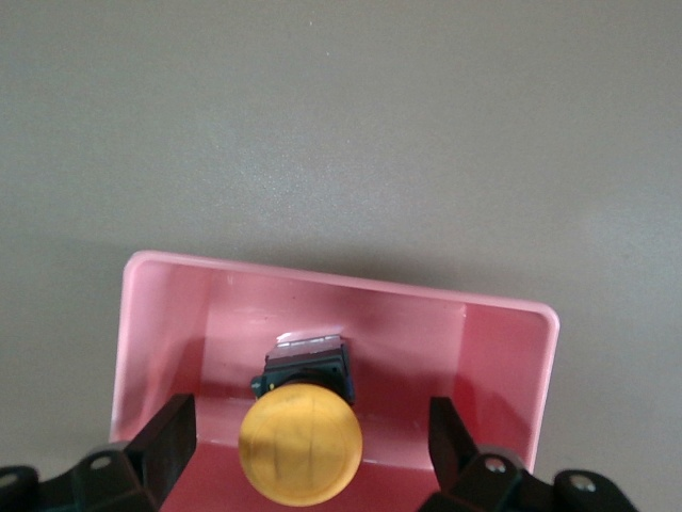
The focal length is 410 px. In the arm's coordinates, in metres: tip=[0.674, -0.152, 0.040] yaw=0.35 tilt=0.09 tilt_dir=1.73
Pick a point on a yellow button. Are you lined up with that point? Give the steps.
Yellow button: pixel (299, 442)
Where the gripper would land: (316, 407)
Offset right in the picture ≈ -0.004 m
Offset up in the picture ≈ 0.005 m (as if seen from straight overhead; perspective puts the point's pixel below the landing spot)
Picture right, in the arm's axes = (cos(yaw), sin(yaw)) = (cos(0.35), sin(0.35)) = (0.939, 0.343)
Picture up, in the arm's axes = (-sin(yaw), cos(yaw)) = (-0.343, 0.939)
Move = offset right × picture right + offset up × picture up = -0.004 × (0.939, 0.343) + 0.005 × (-0.343, 0.939) = (-0.005, 0.003) m
Goal = tip + move = (0.674, -0.152) + (-0.005, 0.003) = (0.669, -0.149) m
Distance to move = √((-0.005)² + 0.003²) = 0.006 m
Lined up (within 0.02 m)? 0.006 < 0.02, so yes
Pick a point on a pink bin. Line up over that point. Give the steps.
Pink bin: pixel (400, 347)
Where the gripper would land: (316, 407)
Offset right in the picture ≈ 0.040 m
Offset up in the picture ≈ 0.013 m
Picture right, in the arm's axes = (cos(yaw), sin(yaw)) = (cos(0.35), sin(0.35)) = (0.939, 0.343)
Picture up, in the arm's axes = (-sin(yaw), cos(yaw)) = (-0.343, 0.939)
Move = offset right × picture right + offset up × picture up = 0.040 × (0.939, 0.343) + 0.013 × (-0.343, 0.939) = (0.033, 0.026) m
Goal = tip + move = (0.674, -0.152) + (0.033, 0.026) = (0.707, -0.126) m
Distance to move = √(0.033² + 0.026²) = 0.042 m
Lined up before moving (within 0.02 m)? 0.042 ≥ 0.02, so no
